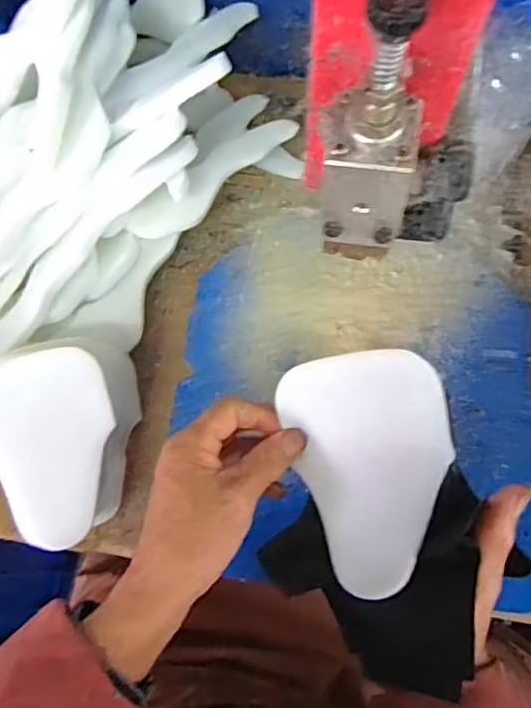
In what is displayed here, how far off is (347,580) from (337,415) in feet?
0.312

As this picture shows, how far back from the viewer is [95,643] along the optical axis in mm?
322

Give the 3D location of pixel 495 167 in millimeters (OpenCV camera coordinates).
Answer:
(217, -176, 571)

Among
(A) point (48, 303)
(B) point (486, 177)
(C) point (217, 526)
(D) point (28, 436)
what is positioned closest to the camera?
(C) point (217, 526)

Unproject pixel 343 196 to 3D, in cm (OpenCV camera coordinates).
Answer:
(3.3, -6.7, 25.5)

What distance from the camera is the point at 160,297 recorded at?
55.6cm

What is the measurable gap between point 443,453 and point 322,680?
0.899 feet

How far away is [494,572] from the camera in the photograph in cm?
32.6

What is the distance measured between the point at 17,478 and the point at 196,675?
237 mm

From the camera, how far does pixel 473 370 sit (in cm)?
52.4

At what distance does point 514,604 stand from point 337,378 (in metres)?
0.251

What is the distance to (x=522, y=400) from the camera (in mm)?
515

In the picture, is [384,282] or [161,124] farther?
[384,282]

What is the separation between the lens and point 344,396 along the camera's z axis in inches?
14.42

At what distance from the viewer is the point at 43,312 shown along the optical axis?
1.645 feet

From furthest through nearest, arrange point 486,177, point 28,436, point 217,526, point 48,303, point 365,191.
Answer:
point 486,177 → point 48,303 → point 28,436 → point 217,526 → point 365,191

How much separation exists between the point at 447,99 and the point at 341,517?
0.776ft

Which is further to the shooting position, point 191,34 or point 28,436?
point 191,34

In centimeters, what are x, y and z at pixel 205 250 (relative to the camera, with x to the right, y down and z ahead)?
(-5.7, -9.9, 57.1)

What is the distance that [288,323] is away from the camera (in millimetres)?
540

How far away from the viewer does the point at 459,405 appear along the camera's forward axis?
516 mm

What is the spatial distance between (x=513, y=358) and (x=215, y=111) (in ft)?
1.225
